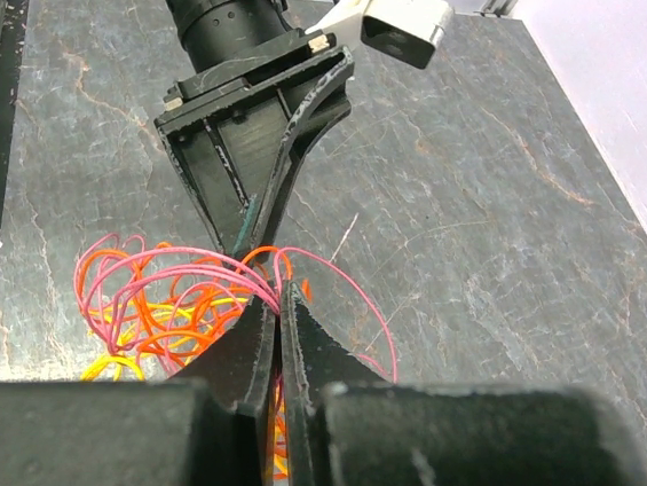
> What depth does the camera see point x=411, y=61 at? No need to be exact.
Its depth is about 29 centimeters.
> What's the range from the camera to point x=456, y=219? No need to be exact.
Looks like 55 centimeters.
> Tell me how far into the scene point x=604, y=30 sits, measured from the camera. No need to be exact.
67 centimeters.
> distance camera point x=492, y=37
No need to be exact.
About 75 centimeters from the camera.
